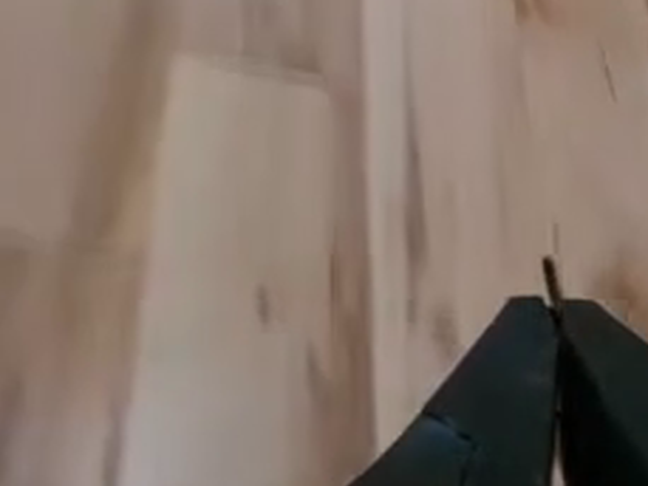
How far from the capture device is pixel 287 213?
0.193 metres

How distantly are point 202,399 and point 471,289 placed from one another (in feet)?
0.203

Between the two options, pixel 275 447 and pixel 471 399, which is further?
pixel 275 447

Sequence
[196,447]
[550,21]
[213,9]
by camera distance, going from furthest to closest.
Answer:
1. [550,21]
2. [213,9]
3. [196,447]

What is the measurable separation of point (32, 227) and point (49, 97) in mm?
30

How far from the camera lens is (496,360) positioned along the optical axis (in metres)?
0.086

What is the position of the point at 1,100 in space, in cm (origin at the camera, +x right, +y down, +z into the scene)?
(-6.1, -2.8, 18.7)

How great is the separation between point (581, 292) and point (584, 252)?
0.011 meters

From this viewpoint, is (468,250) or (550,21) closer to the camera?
(468,250)

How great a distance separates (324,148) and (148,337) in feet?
0.190

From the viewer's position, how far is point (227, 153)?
19.5 centimetres

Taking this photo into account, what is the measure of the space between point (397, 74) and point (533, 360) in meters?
0.145

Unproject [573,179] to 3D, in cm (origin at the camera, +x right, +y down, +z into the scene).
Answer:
(6.2, -1.6, 22.1)

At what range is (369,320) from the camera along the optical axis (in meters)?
0.186

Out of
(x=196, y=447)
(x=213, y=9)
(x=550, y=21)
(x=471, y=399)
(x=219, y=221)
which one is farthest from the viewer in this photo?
(x=550, y=21)

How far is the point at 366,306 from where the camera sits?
7.40 inches

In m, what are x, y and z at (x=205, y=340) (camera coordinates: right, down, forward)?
(-0.021, 0.018, 0.175)

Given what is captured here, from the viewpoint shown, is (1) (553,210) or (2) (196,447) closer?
(2) (196,447)

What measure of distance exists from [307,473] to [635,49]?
0.158 meters

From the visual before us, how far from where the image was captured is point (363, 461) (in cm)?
17.2

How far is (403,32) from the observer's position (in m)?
0.228

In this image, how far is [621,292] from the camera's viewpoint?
0.209 meters

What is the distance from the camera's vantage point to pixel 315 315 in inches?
7.22
